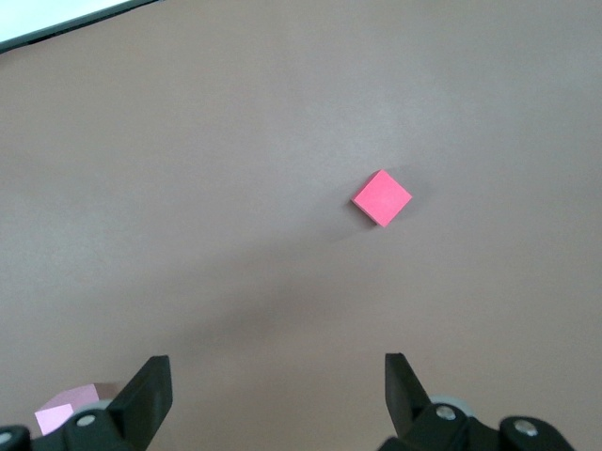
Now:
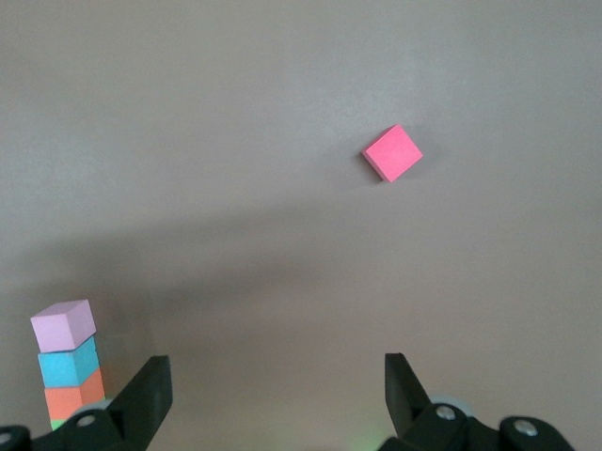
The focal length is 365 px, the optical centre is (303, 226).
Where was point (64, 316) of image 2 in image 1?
[67, 405]
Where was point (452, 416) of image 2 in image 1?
on the gripper
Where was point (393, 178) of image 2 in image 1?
[386, 223]
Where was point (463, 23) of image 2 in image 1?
[431, 65]
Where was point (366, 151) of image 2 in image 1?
[355, 199]
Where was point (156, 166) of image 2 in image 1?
[149, 239]
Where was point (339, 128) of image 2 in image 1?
[325, 179]
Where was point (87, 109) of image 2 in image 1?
[77, 192]
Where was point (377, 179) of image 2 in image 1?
[370, 225]
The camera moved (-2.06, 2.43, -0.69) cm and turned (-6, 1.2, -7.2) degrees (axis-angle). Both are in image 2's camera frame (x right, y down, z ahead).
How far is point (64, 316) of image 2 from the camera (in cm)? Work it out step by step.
Match in image 1: (67, 405)
Lens distortion: small
With the camera's turn undone = (67, 405) rotated by (6, -1.2, 7.2) degrees = (48, 332)
Parallax in x = 48 - 64 = -16 px
Pixels from centre = 48 - 303 = -255 px
Depth = (focal length * move right - pixels from centre * move ahead) / parallax = (365 * (-2.06) - (-255) * (-0.69)) / (-16) = (-751.9 - 175.95) / (-16) = -927.85 / (-16) = 58.0 cm
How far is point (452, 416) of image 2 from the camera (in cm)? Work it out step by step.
Match in image 1: it moves with the camera, so can't triangulate
Depth: about 10.3 cm
